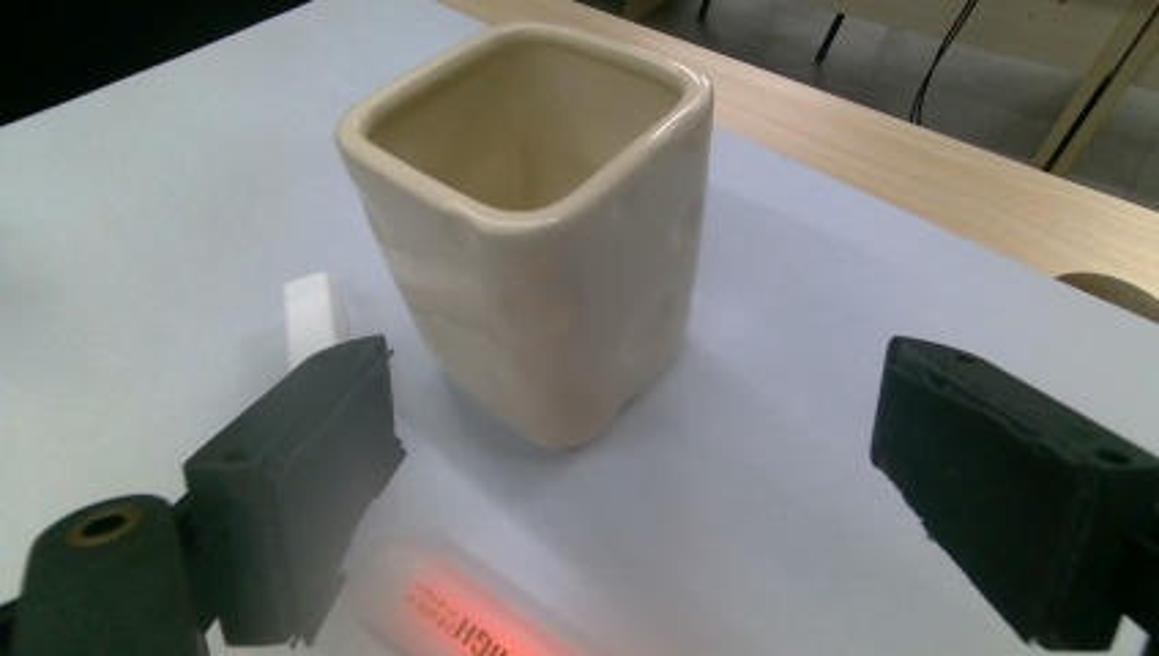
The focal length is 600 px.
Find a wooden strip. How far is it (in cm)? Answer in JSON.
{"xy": [941, 165], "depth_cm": 32.7}
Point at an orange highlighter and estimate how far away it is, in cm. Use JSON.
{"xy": [471, 616], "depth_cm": 16.5}
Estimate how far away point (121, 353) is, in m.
0.253
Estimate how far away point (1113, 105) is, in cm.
108.3
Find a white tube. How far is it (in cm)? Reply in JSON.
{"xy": [312, 312], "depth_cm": 23.2}
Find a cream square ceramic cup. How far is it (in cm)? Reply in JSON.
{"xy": [539, 225], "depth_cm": 12.5}
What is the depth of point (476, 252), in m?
0.133
